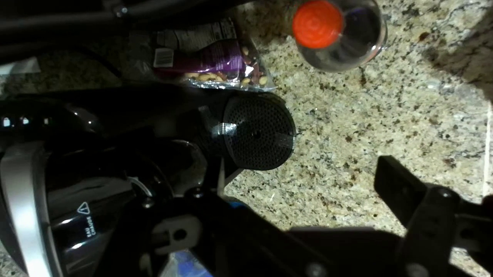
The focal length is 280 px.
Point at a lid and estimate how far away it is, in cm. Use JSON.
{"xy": [319, 19], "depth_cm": 17.8}
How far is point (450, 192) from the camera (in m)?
0.117
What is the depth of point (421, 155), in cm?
38.2
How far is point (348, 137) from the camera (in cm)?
42.0
